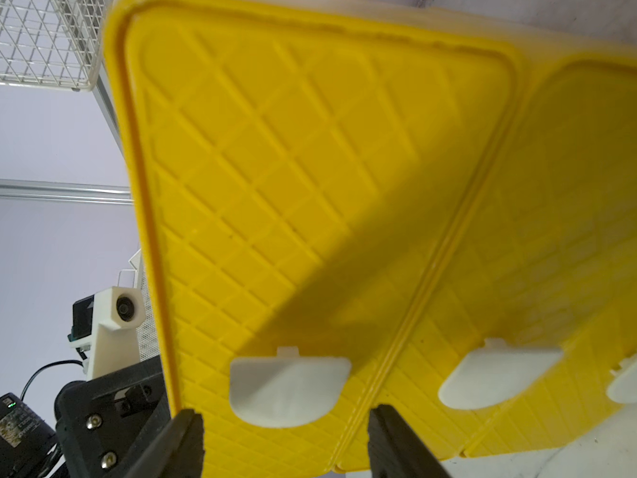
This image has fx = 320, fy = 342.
The side-to-side move that centers the gripper on the top drawer at (x=300, y=184) is 0.3 centimetres right.
The TCP, moving up or down in the tool frame to center on the top drawer at (x=300, y=184), needs to go 6.9 centimetres up.
In camera coordinates, the top drawer at (x=300, y=184) has a depth of 6.2 centimetres.
